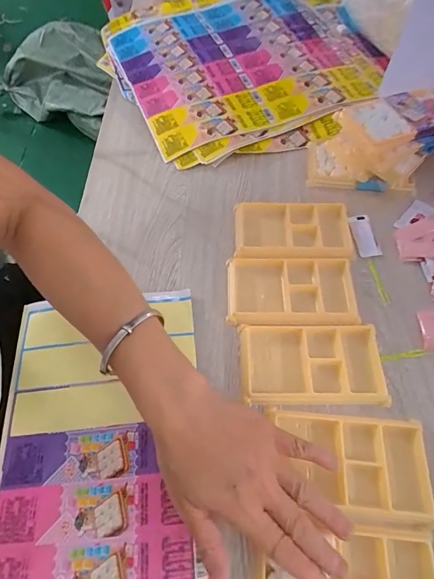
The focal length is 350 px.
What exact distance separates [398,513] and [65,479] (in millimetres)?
269

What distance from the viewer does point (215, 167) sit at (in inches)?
18.60

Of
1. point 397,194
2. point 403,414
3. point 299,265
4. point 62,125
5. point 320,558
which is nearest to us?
point 320,558

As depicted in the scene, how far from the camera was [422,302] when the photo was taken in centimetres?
37.5

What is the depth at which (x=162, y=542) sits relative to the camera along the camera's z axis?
0.26 m

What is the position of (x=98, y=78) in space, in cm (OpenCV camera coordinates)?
(-50.6, -89.7, 147.5)

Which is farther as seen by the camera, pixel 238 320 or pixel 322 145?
pixel 322 145

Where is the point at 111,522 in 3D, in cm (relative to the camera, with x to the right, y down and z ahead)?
(-8.2, 18.2, 27.0)

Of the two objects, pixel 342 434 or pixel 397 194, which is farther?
pixel 397 194

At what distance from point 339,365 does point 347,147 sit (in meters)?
0.29

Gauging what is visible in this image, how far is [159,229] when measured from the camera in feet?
1.36

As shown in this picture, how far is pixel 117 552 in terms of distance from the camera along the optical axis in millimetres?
261

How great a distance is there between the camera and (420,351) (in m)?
0.35

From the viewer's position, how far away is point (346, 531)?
0.26 meters

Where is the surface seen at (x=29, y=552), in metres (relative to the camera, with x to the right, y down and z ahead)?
(-0.143, 0.201, 0.265)

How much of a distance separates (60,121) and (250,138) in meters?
1.43

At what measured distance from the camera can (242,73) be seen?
0.55m

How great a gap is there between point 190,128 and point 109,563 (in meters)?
0.49

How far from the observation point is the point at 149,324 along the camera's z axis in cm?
27.7

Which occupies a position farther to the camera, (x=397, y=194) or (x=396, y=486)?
(x=397, y=194)

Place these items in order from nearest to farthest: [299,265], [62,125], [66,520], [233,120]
[66,520], [299,265], [233,120], [62,125]

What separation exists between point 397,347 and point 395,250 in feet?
0.40

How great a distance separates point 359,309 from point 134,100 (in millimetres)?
450
